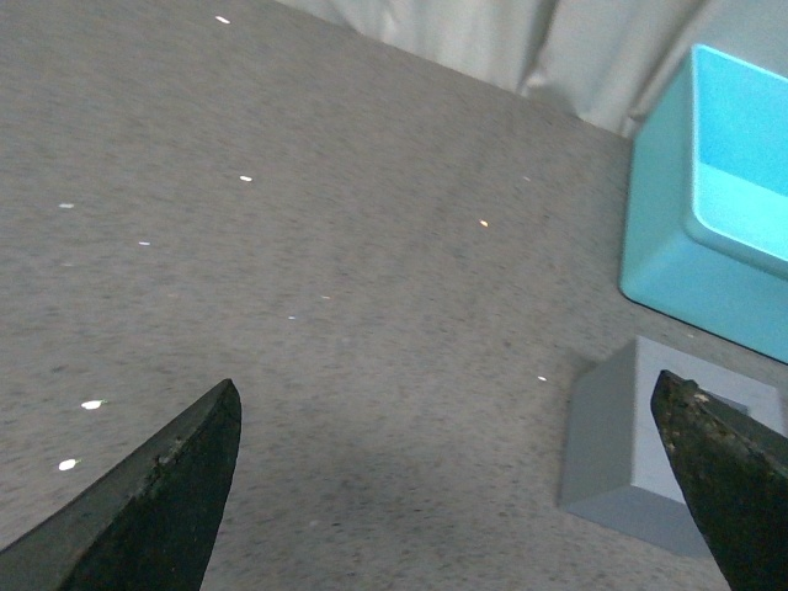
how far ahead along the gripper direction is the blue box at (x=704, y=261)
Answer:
229 mm
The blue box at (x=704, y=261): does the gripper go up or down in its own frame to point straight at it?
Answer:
down
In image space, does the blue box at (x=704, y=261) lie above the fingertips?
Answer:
yes
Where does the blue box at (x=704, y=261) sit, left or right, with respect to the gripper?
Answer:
right
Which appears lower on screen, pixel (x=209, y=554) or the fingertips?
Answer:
pixel (x=209, y=554)
